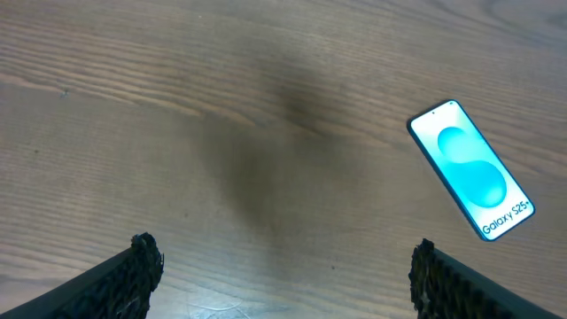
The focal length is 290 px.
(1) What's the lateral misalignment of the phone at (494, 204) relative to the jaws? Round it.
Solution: 0.23 m to the right or so.
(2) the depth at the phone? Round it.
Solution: Approximately 0.32 m.
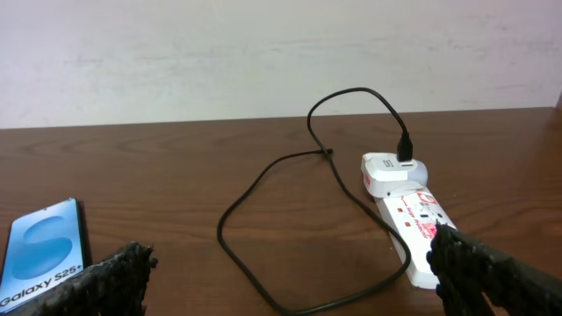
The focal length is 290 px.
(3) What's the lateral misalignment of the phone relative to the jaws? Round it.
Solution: 0.25 m to the left or so.
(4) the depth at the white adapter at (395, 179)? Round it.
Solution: Approximately 0.32 m.
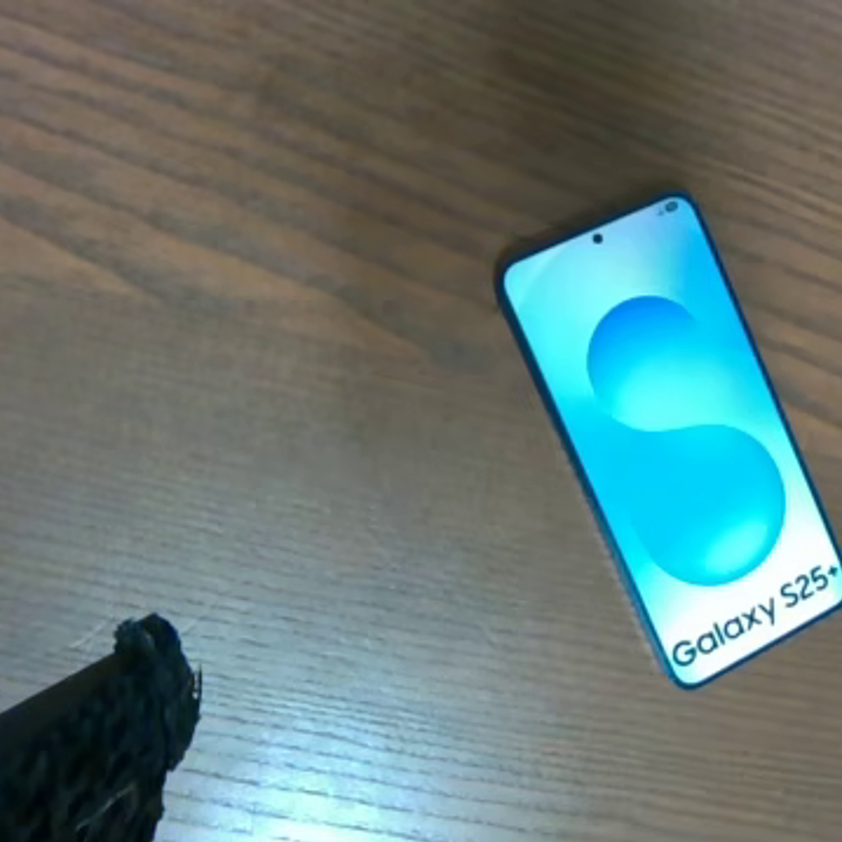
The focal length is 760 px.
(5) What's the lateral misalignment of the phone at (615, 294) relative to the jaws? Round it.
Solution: 0.03 m to the right or so.
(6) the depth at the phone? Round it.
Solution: Approximately 0.25 m.
